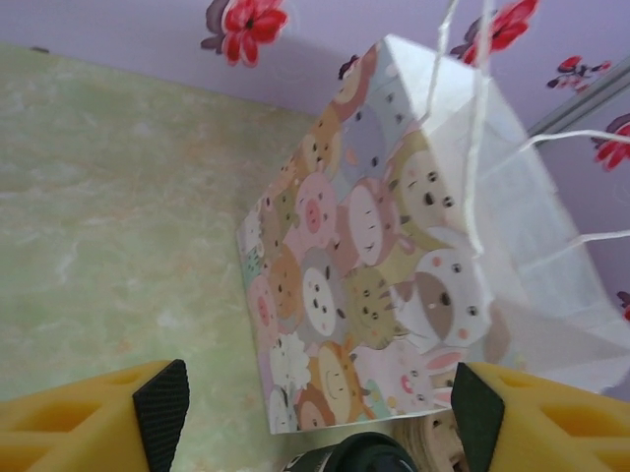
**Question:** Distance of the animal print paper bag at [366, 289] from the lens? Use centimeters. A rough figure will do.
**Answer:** 24 cm.

